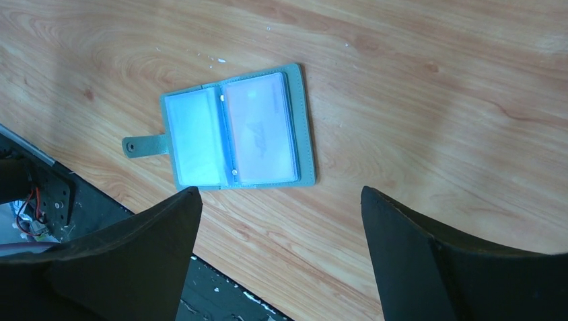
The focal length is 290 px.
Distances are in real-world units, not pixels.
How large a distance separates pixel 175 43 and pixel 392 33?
0.661ft

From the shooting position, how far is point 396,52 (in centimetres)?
20.9

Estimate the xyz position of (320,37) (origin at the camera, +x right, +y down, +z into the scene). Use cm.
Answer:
(2.9, -9.8, 22.8)

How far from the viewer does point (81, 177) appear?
15.23 inches

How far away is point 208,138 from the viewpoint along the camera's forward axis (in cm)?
27.8

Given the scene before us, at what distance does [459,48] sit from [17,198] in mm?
545

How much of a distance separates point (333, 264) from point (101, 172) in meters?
0.308

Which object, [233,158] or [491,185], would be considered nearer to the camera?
[491,185]

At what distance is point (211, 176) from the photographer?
0.283m

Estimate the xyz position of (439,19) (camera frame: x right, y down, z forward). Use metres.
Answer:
(0.106, -0.096, 0.195)

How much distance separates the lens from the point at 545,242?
196mm

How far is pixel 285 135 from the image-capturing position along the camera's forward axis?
0.804 ft

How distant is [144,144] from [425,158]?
0.859 ft

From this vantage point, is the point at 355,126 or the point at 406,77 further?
the point at 355,126

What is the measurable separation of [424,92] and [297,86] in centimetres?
9.5

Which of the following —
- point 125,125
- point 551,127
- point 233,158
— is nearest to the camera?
point 551,127

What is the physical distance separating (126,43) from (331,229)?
0.289 metres

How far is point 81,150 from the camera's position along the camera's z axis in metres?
0.373

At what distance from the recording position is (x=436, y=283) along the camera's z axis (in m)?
0.076

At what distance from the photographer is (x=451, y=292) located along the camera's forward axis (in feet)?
0.226

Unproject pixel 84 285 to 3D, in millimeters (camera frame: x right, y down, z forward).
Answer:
(-44, 27, 62)

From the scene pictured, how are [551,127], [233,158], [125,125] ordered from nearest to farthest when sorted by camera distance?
1. [551,127]
2. [233,158]
3. [125,125]

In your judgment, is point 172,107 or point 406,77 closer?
point 406,77
